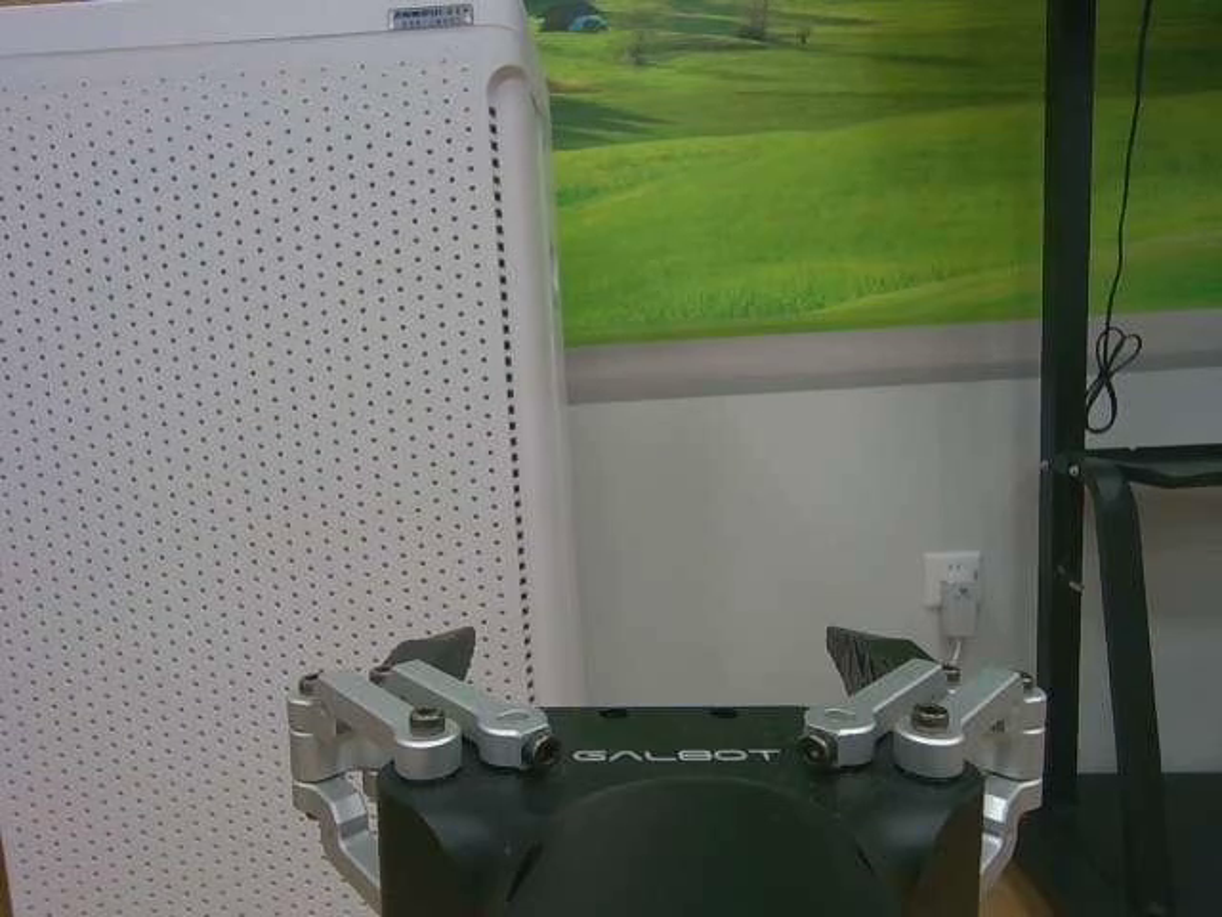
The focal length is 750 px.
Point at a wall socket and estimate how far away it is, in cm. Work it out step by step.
Location: (948, 564)
Opposite edges: (925, 579), (980, 579)
Span in pixels = 980 - 925 = 55 px
Actual span ≈ 7.8 cm
Distance = focal length * actual span / span in pixels = 750 * 7.8 / 55 = 106.4 cm
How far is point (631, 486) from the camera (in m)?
1.126
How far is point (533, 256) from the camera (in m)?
0.662
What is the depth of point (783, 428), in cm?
110.8
